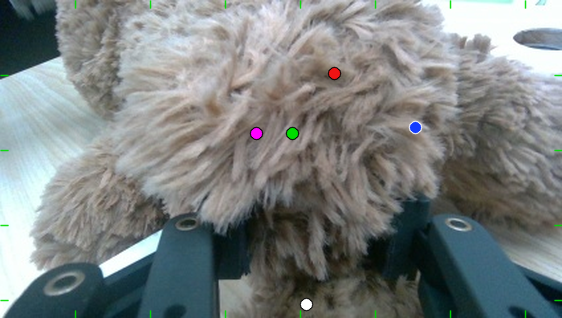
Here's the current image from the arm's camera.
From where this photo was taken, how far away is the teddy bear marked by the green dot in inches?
2.7in

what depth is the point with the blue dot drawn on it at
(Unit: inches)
2.8in

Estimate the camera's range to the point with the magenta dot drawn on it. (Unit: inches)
2.7in

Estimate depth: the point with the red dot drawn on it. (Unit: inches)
2.8in

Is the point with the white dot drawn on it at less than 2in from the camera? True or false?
false

